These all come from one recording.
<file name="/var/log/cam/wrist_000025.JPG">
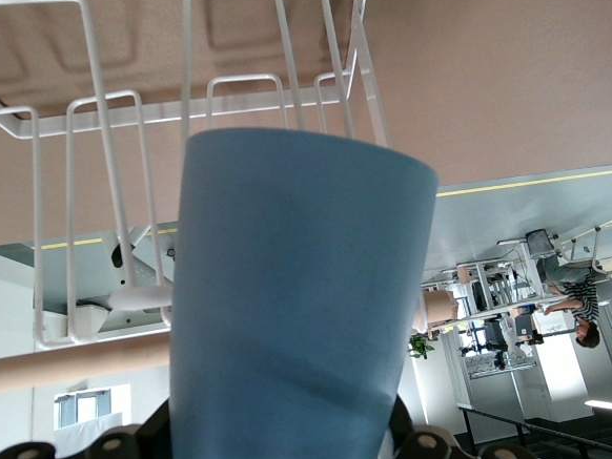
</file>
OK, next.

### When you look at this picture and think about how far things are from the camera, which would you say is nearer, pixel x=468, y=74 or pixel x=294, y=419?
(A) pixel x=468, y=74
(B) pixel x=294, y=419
B

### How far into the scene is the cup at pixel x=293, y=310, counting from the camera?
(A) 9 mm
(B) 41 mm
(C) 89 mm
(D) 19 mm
C

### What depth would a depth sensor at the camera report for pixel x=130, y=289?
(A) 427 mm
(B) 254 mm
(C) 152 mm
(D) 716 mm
C

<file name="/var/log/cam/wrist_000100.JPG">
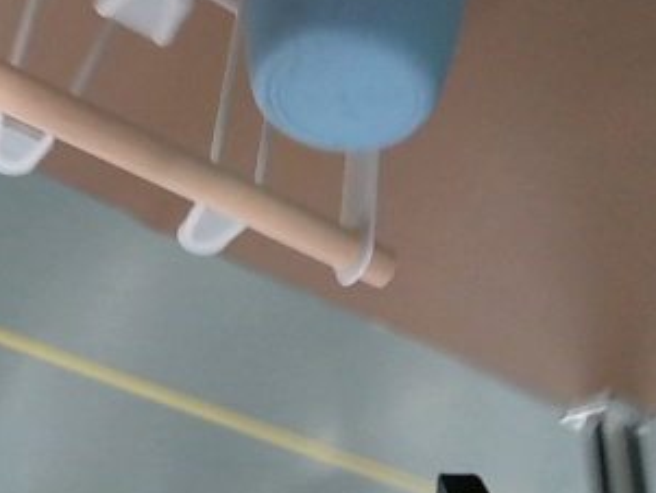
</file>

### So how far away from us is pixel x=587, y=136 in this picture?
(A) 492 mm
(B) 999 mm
A

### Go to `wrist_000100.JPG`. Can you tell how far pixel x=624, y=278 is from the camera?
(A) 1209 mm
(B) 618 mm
B

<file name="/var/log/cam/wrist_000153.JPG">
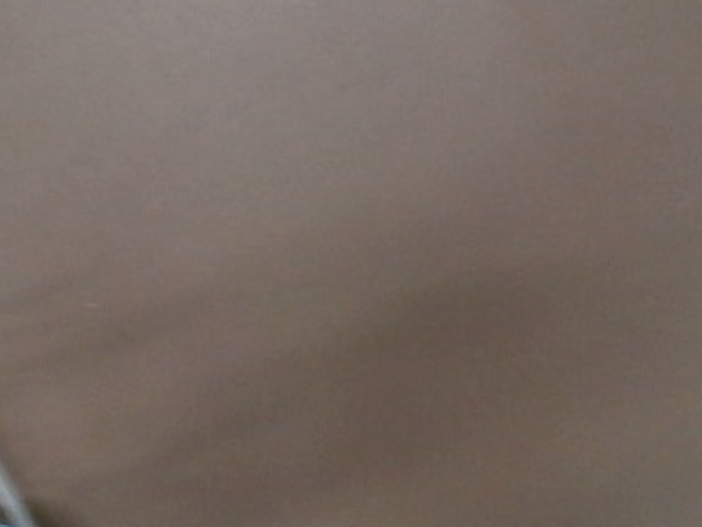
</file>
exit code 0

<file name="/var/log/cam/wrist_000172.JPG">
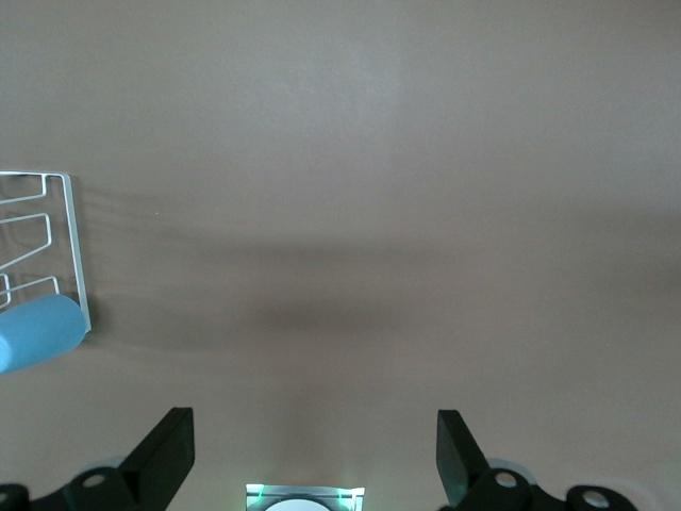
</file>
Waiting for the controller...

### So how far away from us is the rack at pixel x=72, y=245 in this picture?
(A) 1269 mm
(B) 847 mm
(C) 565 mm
C

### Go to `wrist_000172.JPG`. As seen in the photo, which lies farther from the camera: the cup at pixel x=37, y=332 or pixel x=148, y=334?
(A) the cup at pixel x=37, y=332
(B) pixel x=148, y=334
B

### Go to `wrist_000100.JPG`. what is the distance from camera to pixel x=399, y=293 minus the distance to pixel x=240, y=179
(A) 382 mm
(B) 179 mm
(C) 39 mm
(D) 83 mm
A

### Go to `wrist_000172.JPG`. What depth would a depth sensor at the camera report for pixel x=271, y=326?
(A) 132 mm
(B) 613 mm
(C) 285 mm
B

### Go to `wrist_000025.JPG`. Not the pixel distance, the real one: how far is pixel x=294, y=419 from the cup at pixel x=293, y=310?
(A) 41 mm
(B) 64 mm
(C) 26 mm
C

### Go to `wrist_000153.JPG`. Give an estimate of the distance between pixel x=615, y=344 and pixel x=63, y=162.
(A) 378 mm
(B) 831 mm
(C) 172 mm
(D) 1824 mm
A

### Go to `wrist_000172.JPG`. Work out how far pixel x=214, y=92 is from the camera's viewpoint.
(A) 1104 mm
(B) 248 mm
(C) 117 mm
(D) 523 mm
D

